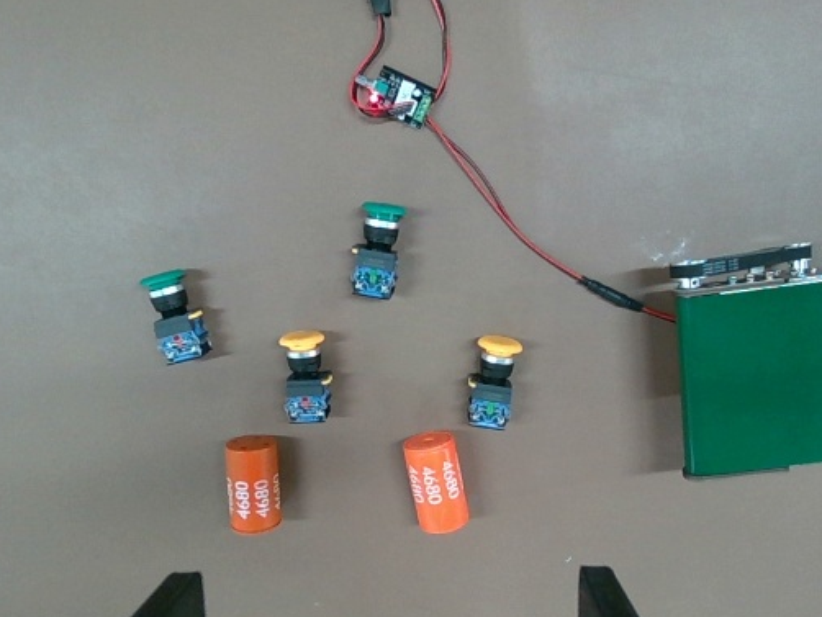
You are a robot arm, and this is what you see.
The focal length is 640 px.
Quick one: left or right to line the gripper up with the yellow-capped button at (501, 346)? right
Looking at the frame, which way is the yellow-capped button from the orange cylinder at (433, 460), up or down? up
